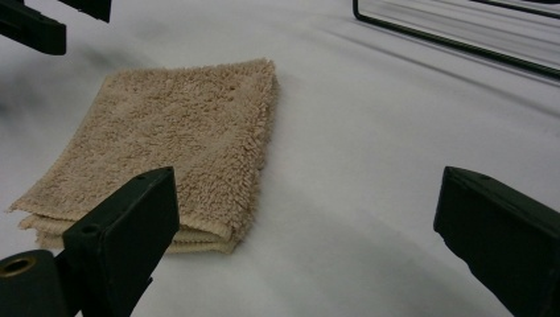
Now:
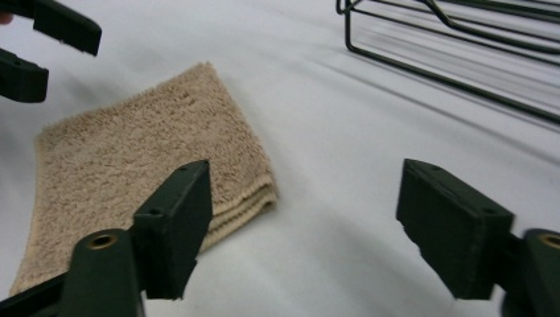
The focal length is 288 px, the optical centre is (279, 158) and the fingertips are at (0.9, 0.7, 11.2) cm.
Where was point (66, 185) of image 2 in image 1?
[97, 132]
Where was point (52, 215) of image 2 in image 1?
[75, 153]
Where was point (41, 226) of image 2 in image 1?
[65, 158]
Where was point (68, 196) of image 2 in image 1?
[92, 142]
